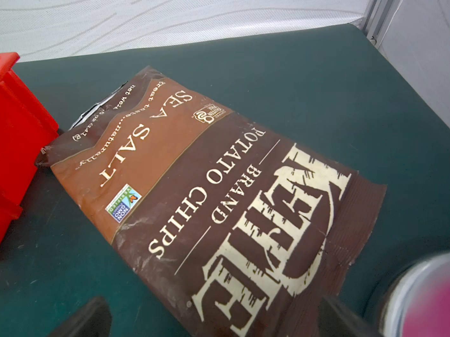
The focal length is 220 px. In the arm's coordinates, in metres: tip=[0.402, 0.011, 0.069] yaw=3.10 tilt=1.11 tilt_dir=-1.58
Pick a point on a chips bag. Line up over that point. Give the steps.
Chips bag: at (213, 301)
Going straight down, the gripper lands at: (217, 323)
Offset right in the picture ~ -0.002 m
Offset up in the picture ~ 0.011 m
Picture right, in the arm's axes = (cos(yaw), sin(yaw)) = (cos(3.10), sin(3.10)) = (-0.999, 0.042)
Picture up, in the arm's axes = (-sin(yaw), cos(yaw)) = (-0.042, -0.999)
Move = offset right * picture right + offset up * picture up = -0.002 * (-0.999, 0.042) + 0.011 * (-0.042, -0.999) = (0.002, -0.011) m
Target = tip + move = (0.402, 0.011) + (0.002, -0.011) = (0.404, 0.000) m
Distance to move = sqrt(0.002**2 + (-0.011)**2) = 0.011 m
Lined up before moving (within 0.02 m)? 0.011 < 0.02, so yes
